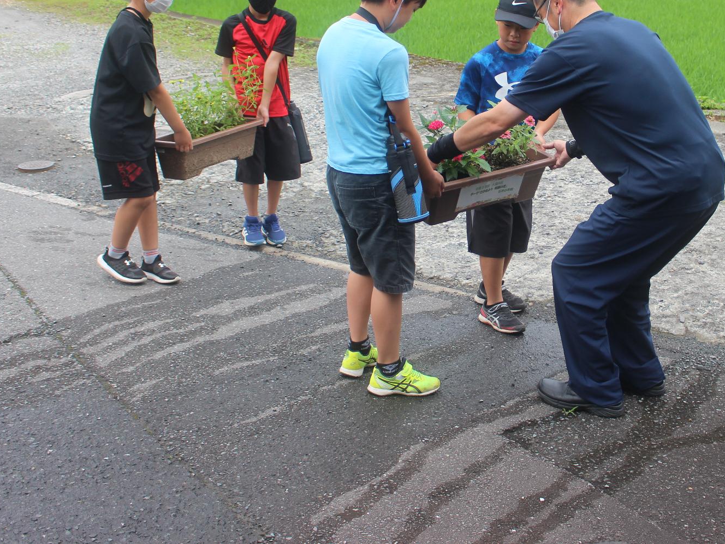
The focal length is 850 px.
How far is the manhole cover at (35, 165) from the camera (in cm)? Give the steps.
Opposite edges: (16, 167), (55, 164)
Real size ~ 28.6 cm
Size in pixels = sqrt((55 - 16)**2 + (167 - 164)**2) = 39 px
Depth = focal length * real size / size in pixels = 850 * 28.6 / 39 = 623.3 cm
